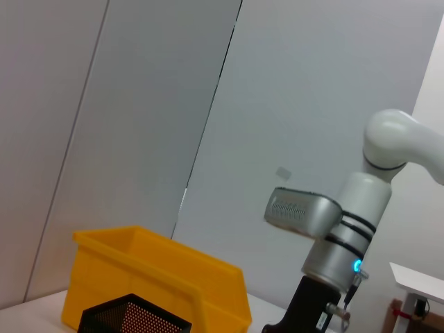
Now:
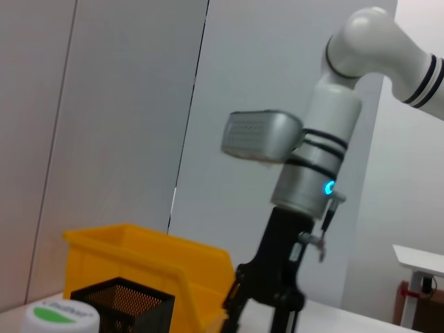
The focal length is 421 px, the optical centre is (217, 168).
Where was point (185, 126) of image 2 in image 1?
[204, 126]
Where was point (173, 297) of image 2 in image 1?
[190, 324]
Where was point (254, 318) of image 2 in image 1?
out of view
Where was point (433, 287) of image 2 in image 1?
[426, 310]
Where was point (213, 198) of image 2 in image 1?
[224, 203]
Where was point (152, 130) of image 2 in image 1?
[172, 128]
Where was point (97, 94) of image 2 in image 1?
[122, 86]
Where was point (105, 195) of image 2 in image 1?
[116, 192]
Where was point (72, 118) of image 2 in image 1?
[94, 110]
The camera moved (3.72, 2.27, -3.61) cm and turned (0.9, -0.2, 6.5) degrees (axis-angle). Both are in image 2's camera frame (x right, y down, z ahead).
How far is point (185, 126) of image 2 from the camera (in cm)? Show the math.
Same point in image 1: (204, 126)
Lens distortion: small
Corrected for the turn = (204, 126) rotated by (-0.9, 0.2, -6.5) degrees = (201, 134)
Disparity in x = 201 - 185 = 16 px
Pixels from centre = 201 - 217 = -16 px
Depth = (focal length × move right - pixels from centre × move ahead) / disparity = (421 × 3.72 - (-16) × (-3.61)) / 16 = (1566.12 - 57.76) / 16 = 1508.36 / 16 = 94.3 cm
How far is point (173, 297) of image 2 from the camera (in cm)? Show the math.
Same point in image 1: (190, 324)
Lens distortion: small
Corrected for the turn = (190, 324) rotated by (-0.9, 0.2, -6.5) degrees = (210, 334)
Disparity in x = 210 - 173 = 37 px
Pixels from centre = 210 - 217 = -7 px
Depth = (focal length × move right - pixels from centre × move ahead) / disparity = (421 × 3.72 - (-7) × (-3.61)) / 37 = (1566.12 - 25.27) / 37 = 1540.85 / 37 = 41.6 cm
